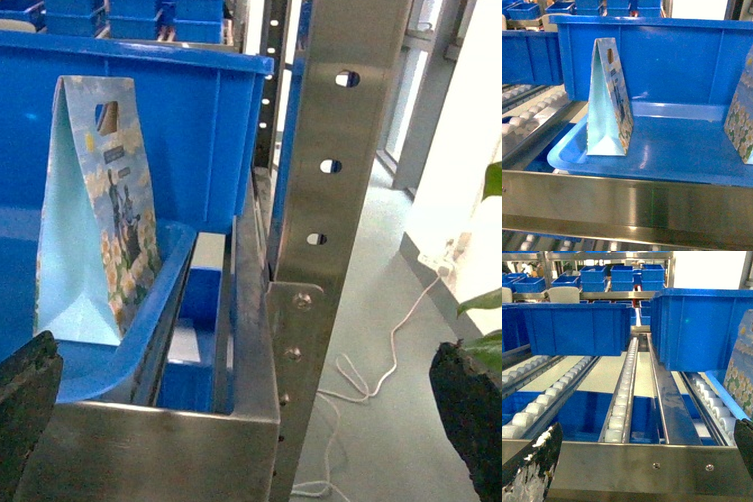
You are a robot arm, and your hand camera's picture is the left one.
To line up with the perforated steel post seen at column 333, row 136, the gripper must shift right.
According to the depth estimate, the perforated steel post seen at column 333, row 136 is 25.7 cm from the camera.
